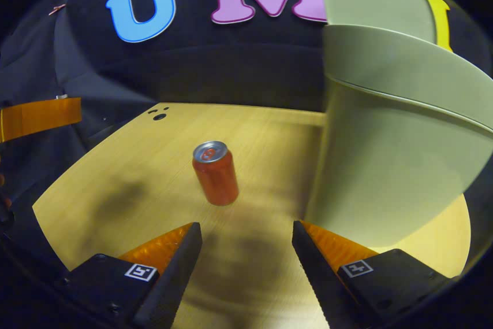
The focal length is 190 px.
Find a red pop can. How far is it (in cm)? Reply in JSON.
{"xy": [216, 173], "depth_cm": 26.3}
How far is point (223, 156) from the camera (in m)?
0.258
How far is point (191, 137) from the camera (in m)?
0.516
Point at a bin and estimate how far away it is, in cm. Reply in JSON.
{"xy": [393, 153], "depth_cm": 9.5}
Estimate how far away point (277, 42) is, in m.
0.395
